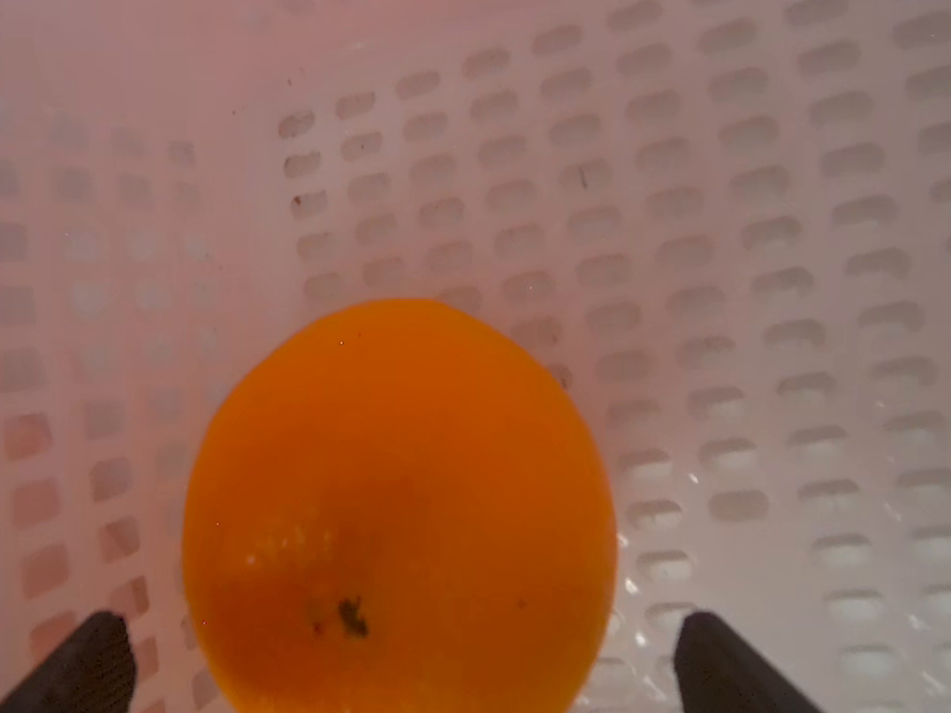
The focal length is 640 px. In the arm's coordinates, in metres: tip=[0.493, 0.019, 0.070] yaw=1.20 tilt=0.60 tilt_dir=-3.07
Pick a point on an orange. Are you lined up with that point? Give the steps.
Orange: pixel (397, 506)
Spot straight below the gripper: (403, 649)
Offset right in the picture ≈ 0.001 m
Offset up in the picture ≈ 0.021 m
Picture right, in the arm's axes = (cos(yaw), sin(yaw)) = (cos(1.20), sin(1.20)) = (0.362, 0.932)
Picture up, in the arm's axes = (-sin(yaw), cos(yaw)) = (-0.932, 0.362)
Move = offset right * picture right + offset up * picture up = 0.001 * (0.362, 0.932) + 0.021 * (-0.932, 0.362) = (-0.019, 0.009) m
Goal = tip + move = (0.493, 0.019) + (-0.019, 0.009) = (0.474, 0.028) m
Distance to move = sqrt((-0.019)^2 + 0.009^2) = 0.021 m
Lined up (within 0.02 m)? 0.021 >= 0.02, so no
